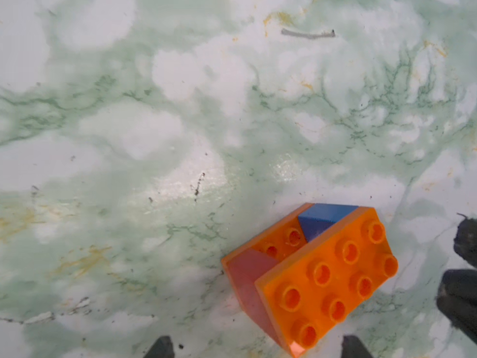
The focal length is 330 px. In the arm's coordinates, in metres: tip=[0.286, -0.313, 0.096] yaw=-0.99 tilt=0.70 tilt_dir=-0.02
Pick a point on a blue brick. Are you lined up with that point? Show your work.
Blue brick: at (321, 214)
Where the gripper would land if lowered straight down: (182, 287)
Error right in the image: about 0.067 m
Error up in the image: about 0.035 m
Image right, in the arm's axes = (cos(yaw), sin(yaw)) = (cos(-0.99), sin(-0.99)) = (0.549, -0.836)
Image up, in the arm's axes = (-sin(yaw), cos(yaw)) = (0.836, 0.549)
Move = error right * image right + error up * image up = 0.067 * (0.549, -0.836) + 0.035 * (0.836, 0.549) = (0.066, -0.037) m
New position = tip + move = (0.286, -0.313) + (0.066, -0.037) = (0.352, -0.350) m
Length of the move = sqrt(0.066^2 + (-0.037)^2) = 0.076 m
Lined up (within 0.02 m)? 0.076 >= 0.02, so no
